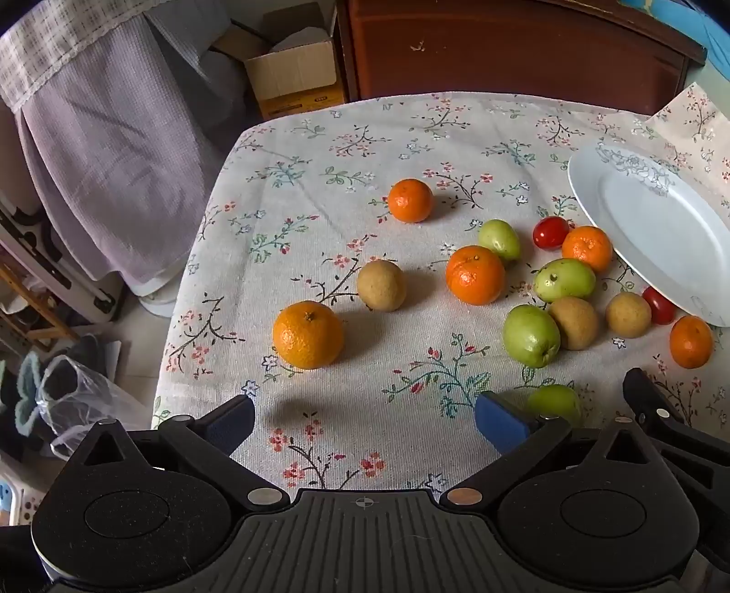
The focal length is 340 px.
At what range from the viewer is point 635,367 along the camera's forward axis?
0.449 ft

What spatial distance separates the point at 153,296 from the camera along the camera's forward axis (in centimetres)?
57.9

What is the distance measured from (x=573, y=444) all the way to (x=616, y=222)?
8.09 inches

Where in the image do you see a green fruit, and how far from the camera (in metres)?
(555, 402), 0.125 metres

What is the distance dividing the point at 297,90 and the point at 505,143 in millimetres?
307

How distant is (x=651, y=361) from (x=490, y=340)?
0.352 ft

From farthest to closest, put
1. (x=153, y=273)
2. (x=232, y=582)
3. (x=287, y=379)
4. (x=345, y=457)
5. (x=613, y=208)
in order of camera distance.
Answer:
(x=153, y=273) → (x=613, y=208) → (x=287, y=379) → (x=345, y=457) → (x=232, y=582)

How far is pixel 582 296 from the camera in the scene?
0.160 metres

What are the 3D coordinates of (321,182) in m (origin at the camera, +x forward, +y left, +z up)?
(0.258, 0.036, 0.107)

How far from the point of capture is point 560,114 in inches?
11.46

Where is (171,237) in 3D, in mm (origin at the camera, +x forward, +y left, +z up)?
(460, 304, 121)

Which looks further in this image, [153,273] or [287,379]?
[153,273]

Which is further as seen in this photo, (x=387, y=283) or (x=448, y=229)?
(x=448, y=229)

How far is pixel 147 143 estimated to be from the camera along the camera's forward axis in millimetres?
349

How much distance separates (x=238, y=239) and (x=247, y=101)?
1.130ft

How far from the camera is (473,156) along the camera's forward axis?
0.256 meters

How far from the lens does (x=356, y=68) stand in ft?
0.952

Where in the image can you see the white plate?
[657, 228]

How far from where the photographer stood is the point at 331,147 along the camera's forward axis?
28.7 cm
